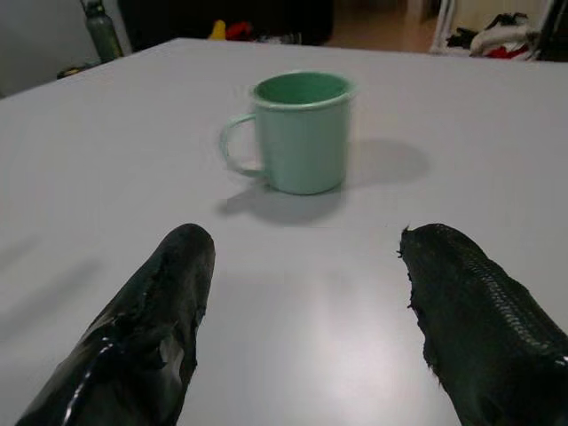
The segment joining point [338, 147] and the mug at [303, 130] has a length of 1.5 inches.
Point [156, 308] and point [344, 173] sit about 10.1 inches from each other.
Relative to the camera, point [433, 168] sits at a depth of 12.2 inches.
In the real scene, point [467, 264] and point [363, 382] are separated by 4.8 inches, point to point.
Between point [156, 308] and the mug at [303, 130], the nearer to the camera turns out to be point [156, 308].
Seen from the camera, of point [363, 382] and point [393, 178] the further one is point [393, 178].
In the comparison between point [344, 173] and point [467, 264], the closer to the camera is point [467, 264].
